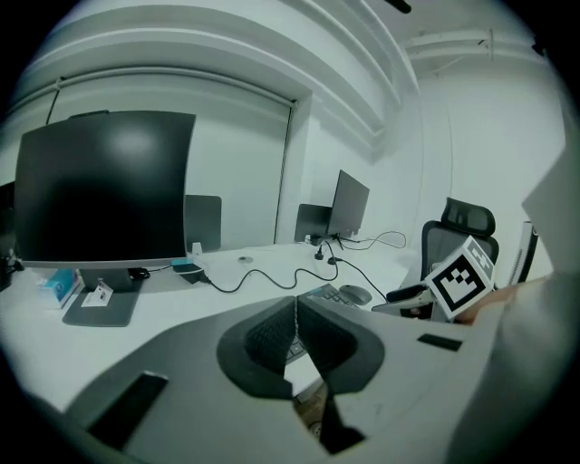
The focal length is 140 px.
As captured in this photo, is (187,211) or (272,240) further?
(272,240)

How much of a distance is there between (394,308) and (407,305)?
21 millimetres

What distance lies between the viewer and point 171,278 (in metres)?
0.336

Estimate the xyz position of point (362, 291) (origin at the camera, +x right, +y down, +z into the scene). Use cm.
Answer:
(22.3, 19.8, 39.0)

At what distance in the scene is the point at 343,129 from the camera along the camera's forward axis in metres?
0.946

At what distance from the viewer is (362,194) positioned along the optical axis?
1.001 metres

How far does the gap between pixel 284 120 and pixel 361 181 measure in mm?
916

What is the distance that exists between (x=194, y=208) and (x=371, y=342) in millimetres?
609

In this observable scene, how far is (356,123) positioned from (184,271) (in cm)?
160.9

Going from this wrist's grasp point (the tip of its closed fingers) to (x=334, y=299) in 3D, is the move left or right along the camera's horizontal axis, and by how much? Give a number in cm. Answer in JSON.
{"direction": "right", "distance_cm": 10.8}

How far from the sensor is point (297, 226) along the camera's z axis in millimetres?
808

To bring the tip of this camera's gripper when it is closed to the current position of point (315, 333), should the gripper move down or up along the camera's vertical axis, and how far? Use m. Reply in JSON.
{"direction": "down", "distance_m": 0.018}

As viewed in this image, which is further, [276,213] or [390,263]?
[276,213]

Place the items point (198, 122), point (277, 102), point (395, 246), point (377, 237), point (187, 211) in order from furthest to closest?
point (377, 237) → point (395, 246) → point (277, 102) → point (198, 122) → point (187, 211)

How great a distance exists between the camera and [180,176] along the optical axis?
0.705ft

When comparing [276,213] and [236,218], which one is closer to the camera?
[236,218]

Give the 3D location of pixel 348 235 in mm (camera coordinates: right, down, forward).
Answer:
(486, 49, 1157)

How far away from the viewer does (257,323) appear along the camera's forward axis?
65 millimetres

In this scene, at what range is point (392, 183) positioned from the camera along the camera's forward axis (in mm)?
1211

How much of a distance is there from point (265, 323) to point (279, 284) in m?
0.385

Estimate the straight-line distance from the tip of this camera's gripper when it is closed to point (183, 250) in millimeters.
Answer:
275

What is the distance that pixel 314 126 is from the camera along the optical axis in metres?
0.765

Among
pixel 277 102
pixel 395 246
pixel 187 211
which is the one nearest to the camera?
pixel 187 211

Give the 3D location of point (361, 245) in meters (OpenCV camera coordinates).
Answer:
(0.538, 0.124, 1.019)

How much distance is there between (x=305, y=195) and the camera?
855mm

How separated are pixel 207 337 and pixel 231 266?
487 mm

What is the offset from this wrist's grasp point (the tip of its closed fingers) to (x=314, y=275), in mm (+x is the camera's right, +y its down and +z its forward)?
(75, 125, 397)
